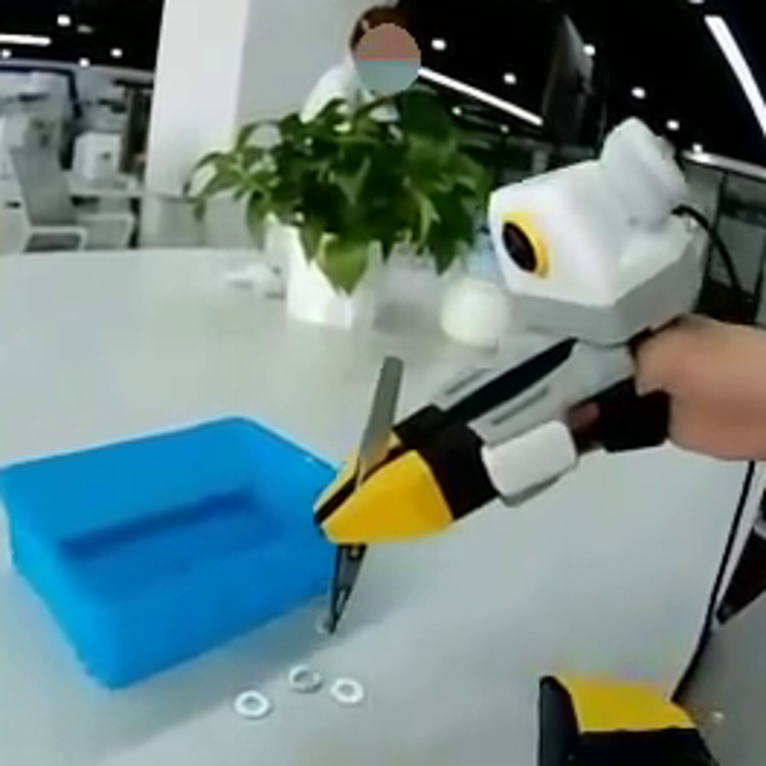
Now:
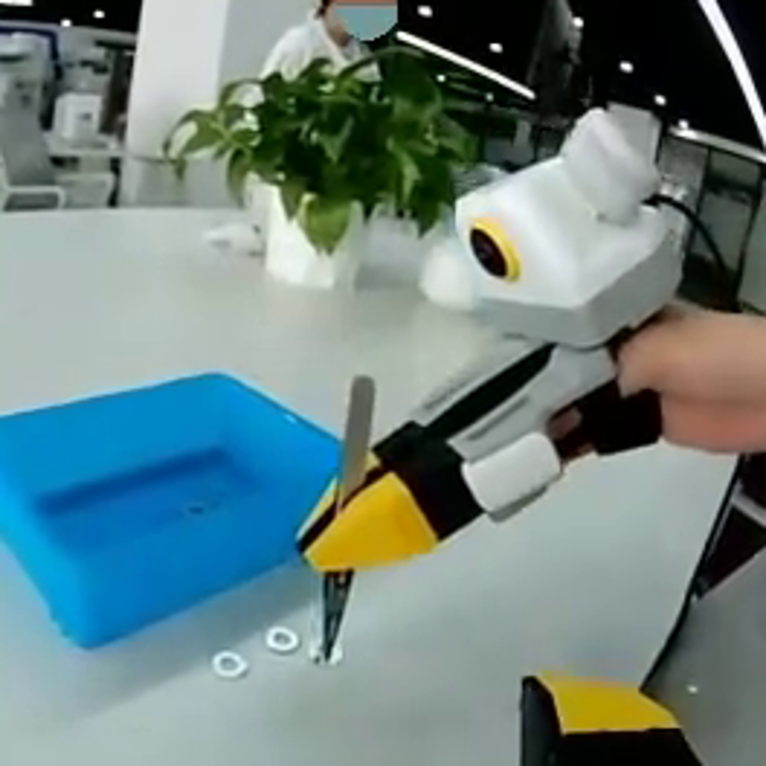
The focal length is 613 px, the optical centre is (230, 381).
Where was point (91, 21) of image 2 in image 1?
[109, 60]
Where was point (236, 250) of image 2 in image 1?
[256, 292]
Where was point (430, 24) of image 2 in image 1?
[445, 58]
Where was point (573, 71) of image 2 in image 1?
[586, 100]
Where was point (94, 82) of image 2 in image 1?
[112, 121]
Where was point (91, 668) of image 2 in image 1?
[116, 708]
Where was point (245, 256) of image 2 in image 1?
[265, 298]
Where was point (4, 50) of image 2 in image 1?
[23, 89]
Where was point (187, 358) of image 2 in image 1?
[208, 402]
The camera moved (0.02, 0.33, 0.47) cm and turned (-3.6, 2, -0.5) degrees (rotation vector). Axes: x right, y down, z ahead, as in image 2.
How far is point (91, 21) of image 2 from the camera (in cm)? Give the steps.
Match in image 1: (109, 60)
Lens distortion: too large to triangulate
Depth ≈ 452.0 cm
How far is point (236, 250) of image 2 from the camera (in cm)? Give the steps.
Match in image 1: (256, 292)
Lens distortion: small
Without the rotation = (256, 292) rotated by (3.6, -2, 0.5) degrees = (236, 252)
Shift in y = 252 - 250 = 2 px, too small to triangulate
Depth ≈ 96.3 cm
